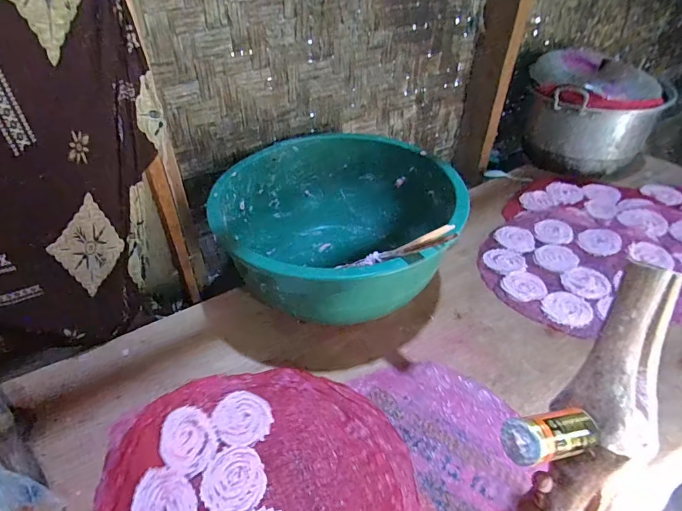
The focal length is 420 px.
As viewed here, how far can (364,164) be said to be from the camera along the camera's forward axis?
3.037 ft

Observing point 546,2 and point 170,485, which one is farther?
point 546,2

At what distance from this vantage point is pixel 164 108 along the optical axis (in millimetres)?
742

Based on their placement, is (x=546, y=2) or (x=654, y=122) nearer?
(x=654, y=122)

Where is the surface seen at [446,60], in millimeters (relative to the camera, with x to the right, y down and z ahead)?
(259, -482, 1059)

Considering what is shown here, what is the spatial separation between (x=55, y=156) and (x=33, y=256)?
0.156 m

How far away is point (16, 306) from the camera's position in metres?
0.618

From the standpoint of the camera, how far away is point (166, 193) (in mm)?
715

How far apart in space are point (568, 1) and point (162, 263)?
1.223 metres

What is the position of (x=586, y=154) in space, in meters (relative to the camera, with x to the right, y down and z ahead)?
(0.586, -0.244, 1.047)

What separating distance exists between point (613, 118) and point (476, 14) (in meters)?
0.391

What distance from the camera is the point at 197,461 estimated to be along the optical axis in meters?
0.531

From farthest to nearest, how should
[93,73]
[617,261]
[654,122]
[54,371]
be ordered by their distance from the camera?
[654,122]
[617,261]
[54,371]
[93,73]

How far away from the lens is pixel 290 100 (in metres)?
0.881

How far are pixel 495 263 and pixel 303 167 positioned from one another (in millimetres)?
453

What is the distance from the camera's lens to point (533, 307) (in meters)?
0.782

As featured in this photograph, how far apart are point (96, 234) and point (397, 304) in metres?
0.496

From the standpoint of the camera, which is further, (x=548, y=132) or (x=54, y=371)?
(x=548, y=132)

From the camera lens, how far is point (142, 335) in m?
0.717

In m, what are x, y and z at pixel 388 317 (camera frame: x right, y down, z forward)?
(0.082, 0.107, 0.740)

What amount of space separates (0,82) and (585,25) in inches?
55.09

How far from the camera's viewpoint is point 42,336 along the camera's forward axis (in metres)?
0.671

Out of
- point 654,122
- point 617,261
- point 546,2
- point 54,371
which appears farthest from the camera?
point 546,2
